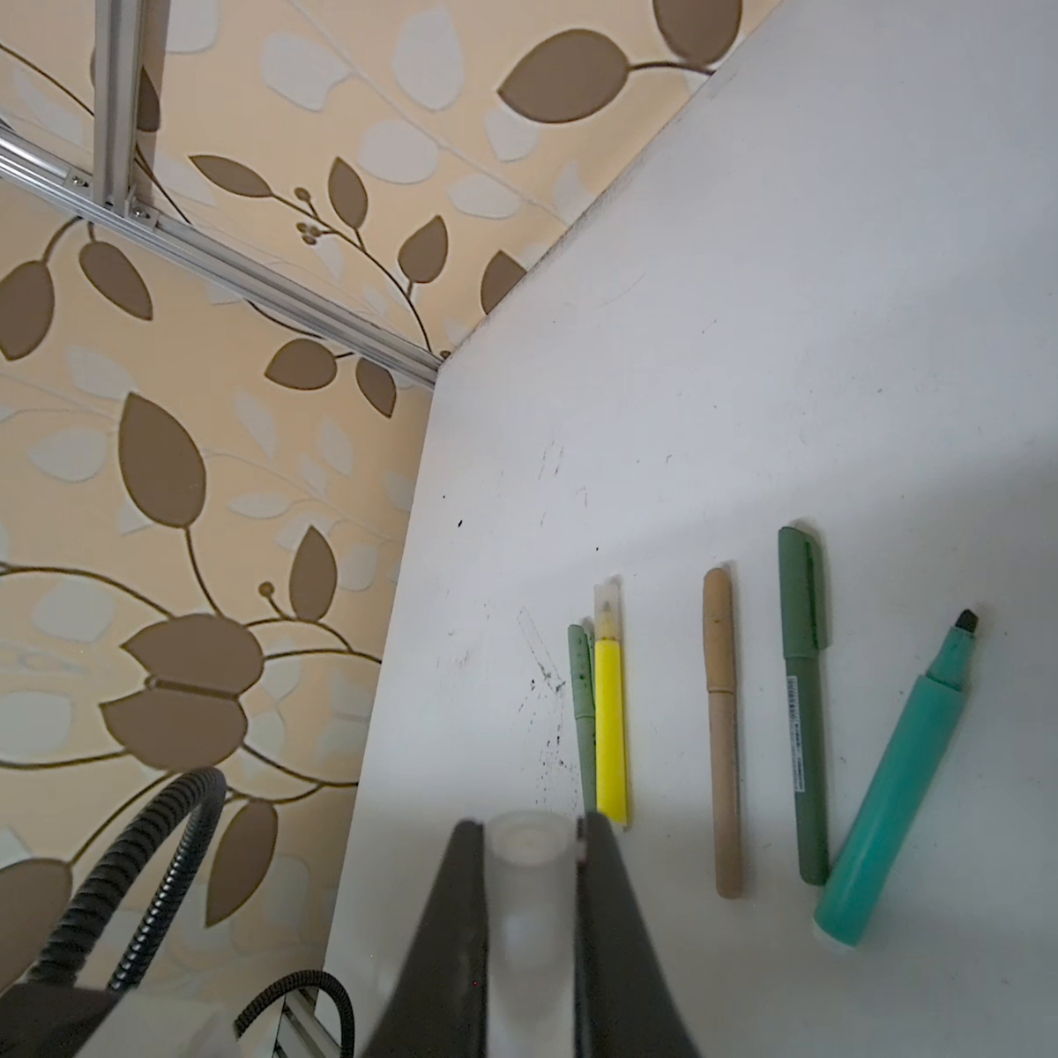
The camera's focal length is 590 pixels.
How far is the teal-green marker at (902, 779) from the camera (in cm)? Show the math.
Real span ≈ 12.1 cm
Opposite edges: (832, 938), (975, 614)
Span in the image = √((975 − 832)² + (938 − 614)²) = 354 px
Distance from the camera = focal length × real span ÷ span in the image = 590 × 12.1 ÷ 354 = 20.2 cm
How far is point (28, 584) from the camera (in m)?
0.56
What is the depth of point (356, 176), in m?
0.63
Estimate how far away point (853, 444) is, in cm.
27.3
